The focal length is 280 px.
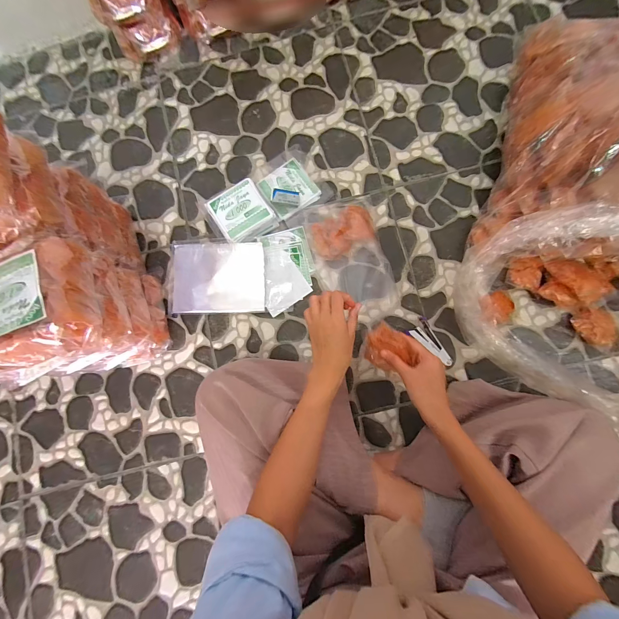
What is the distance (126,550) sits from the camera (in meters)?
0.48

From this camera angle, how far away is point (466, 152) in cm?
54.0

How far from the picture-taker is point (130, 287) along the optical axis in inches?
17.98

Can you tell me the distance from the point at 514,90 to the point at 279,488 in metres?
0.74

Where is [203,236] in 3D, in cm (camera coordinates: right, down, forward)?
(-21.0, -14.5, 55.8)

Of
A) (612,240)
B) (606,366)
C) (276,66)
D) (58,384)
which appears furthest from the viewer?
(276,66)

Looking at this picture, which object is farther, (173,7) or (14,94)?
(14,94)

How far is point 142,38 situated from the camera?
0.56 metres

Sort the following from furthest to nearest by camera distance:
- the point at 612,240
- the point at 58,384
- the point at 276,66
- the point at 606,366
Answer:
the point at 276,66 → the point at 58,384 → the point at 606,366 → the point at 612,240

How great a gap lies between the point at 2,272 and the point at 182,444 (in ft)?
1.19

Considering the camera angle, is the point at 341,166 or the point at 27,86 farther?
the point at 27,86

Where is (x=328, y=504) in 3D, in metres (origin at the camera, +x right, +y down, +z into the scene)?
(0.027, 0.269, 0.388)

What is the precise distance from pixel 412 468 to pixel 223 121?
72.5cm

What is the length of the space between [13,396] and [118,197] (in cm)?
42.7

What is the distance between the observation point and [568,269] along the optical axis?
1.507ft

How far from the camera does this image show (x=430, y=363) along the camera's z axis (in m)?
0.38

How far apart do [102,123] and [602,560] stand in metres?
1.19

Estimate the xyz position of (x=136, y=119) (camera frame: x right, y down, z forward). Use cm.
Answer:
(-36.4, -39.9, 59.1)

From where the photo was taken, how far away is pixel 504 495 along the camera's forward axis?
1.006ft

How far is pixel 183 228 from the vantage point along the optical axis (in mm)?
565

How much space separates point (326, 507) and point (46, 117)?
2.993 ft

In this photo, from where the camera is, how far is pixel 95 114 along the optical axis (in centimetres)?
59.1

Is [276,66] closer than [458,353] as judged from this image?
No
